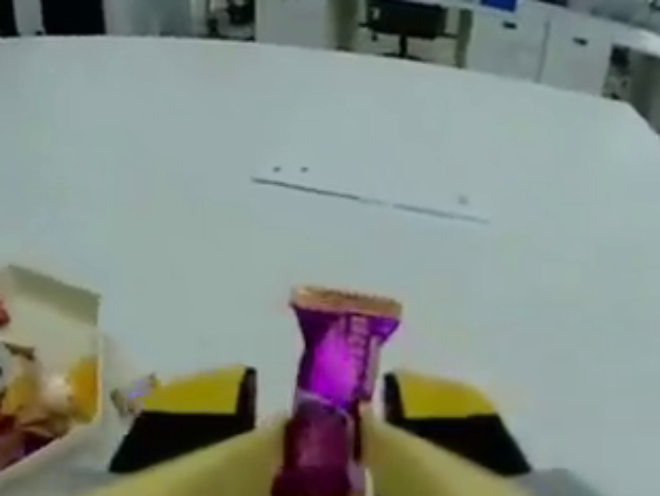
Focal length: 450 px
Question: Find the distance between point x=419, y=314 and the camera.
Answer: 381 mm

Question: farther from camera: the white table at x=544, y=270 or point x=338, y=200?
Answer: point x=338, y=200

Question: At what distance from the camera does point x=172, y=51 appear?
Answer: 966 mm

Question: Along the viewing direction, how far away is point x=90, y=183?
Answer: 501 mm

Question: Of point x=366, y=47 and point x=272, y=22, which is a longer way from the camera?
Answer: point x=366, y=47

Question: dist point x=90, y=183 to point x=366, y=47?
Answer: 3023 mm

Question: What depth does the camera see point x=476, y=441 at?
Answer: 82 mm

